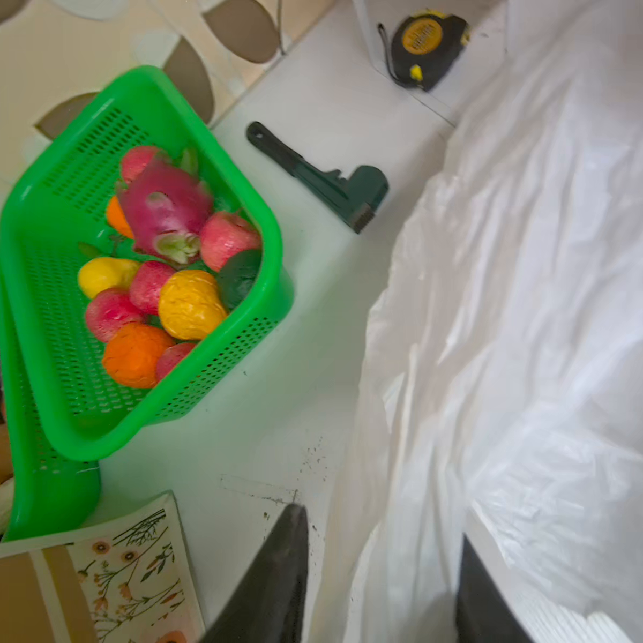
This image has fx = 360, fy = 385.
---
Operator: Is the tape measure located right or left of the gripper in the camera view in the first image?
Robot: right
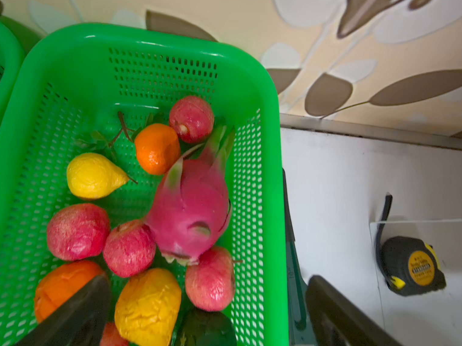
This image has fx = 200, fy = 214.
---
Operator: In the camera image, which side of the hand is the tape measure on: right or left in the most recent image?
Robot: right
